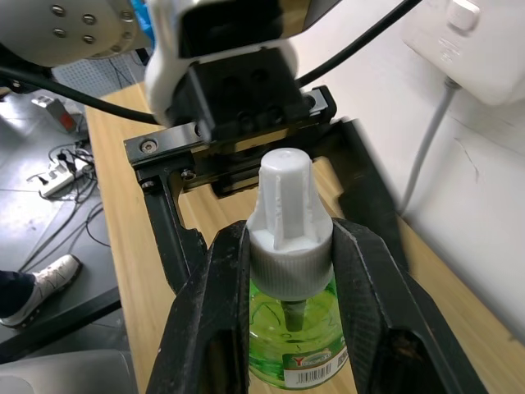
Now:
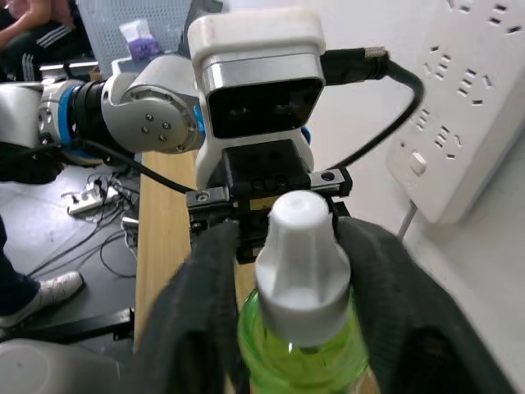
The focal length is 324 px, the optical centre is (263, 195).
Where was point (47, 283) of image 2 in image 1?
[42, 273]
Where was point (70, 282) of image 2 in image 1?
[66, 266]
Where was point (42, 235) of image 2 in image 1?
[21, 226]
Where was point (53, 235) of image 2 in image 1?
[33, 222]
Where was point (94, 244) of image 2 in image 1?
[79, 221]
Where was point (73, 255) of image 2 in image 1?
[60, 238]
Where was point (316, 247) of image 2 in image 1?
moved
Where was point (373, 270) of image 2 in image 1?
on the gripper
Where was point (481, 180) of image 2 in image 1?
out of view
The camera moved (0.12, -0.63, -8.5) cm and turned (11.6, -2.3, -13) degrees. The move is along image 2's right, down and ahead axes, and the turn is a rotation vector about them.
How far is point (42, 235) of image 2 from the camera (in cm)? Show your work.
Match in image 1: (21, 226)
Lens distortion: small
Without the rotation = (21, 226) rotated by (-11.6, 2.3, 13) degrees = (27, 237)
Shift in x = 27 − 42 = -15 px
Pixels from centre = 27 − 263 = -236 px
Depth = (focal length × move right − pixels from centre × move ahead) / shift = (324 × 0.12 − (-236) × (-8.5)) / (-15) = (38.88 − 2006) / (-15) = -1967.12 / (-15) = 131.1 cm
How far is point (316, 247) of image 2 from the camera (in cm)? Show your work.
Match in image 1: it moved, so can't triangulate
Depth ≈ 8.0 cm
